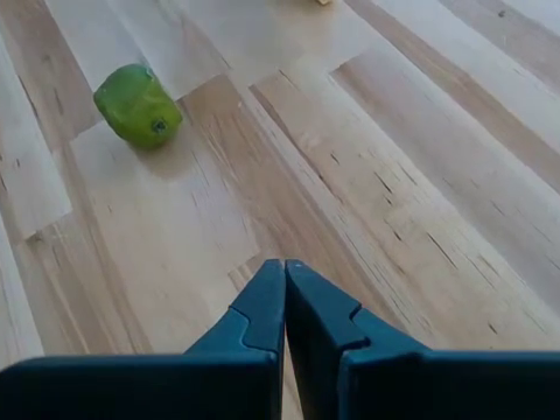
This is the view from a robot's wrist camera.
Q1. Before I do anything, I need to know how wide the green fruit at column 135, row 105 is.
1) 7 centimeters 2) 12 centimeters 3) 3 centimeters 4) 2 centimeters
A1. 3) 3 centimeters

